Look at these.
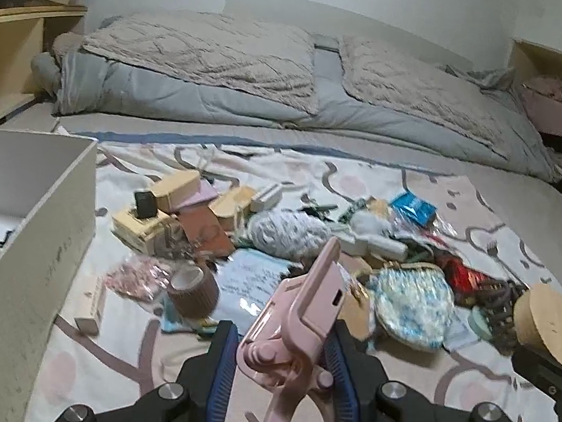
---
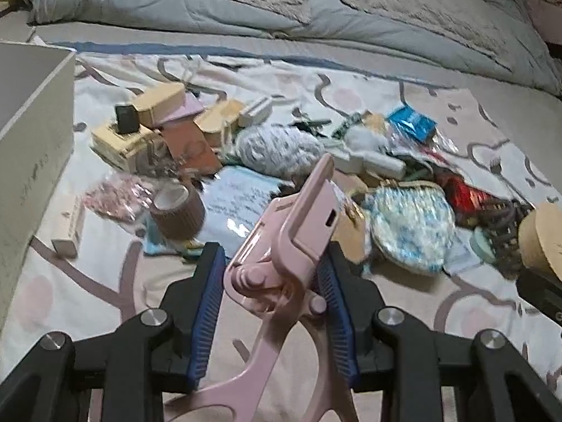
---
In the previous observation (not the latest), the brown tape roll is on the left.
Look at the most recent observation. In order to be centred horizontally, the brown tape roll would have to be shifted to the right.
